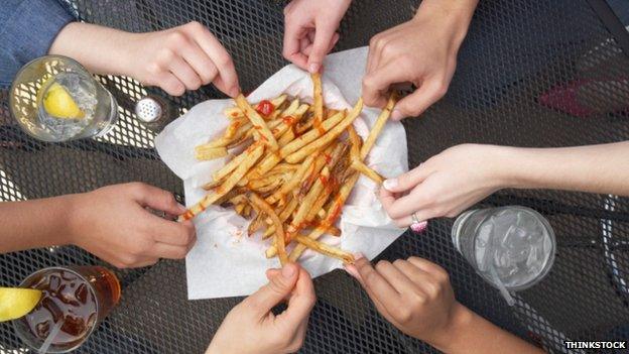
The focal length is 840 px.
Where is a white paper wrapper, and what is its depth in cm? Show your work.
Pixel: (228, 229)
Edges: (187, 255), (379, 110)
Apparent size = sqrt((379 - 187)^2 + (255 - 110)^2) = 241 px
Real size: about 27.7 cm
Depth = focal length * real size / apparent size = 840 * 27.7 / 241 = 96.5 cm
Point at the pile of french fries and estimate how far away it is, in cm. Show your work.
Pixel: (290, 170)
Edges: (179, 219), (393, 100)
Apparent size = sqrt((393 - 179)^2 + (219 - 100)^2) = 245 px
Real size: about 27.9 cm
Depth = focal length * real size / apparent size = 840 * 27.9 / 245 = 95.7 cm
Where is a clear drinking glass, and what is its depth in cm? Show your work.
Pixel: (55, 102)
Edges: (11, 85), (117, 119)
Apparent size = sqrt((117 - 11)^2 + (119 - 85)^2) = 111 px
Real size: about 12.5 cm
Depth = focal length * real size / apparent size = 840 * 12.5 / 111 = 94.6 cm
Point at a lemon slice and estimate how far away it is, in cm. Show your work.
Pixel: (60, 103)
Edges: (42, 86), (81, 118)
Apparent size = sqrt((81 - 42)^2 + (118 - 86)^2) = 50 px
Real size: about 5.6 cm
Depth = focal length * real size / apparent size = 840 * 5.6 / 50 = 94.1 cm
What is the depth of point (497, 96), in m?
1.007
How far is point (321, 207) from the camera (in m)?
0.961
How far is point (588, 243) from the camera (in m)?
1.000
